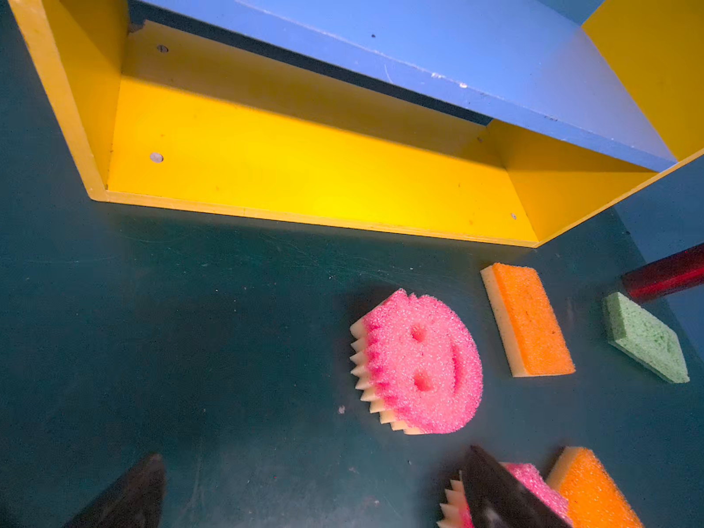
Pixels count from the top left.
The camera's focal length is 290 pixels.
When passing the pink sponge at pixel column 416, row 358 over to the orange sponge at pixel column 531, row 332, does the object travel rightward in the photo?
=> yes
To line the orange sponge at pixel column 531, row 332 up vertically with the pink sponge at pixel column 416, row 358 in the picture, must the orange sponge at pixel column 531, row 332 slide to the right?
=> no
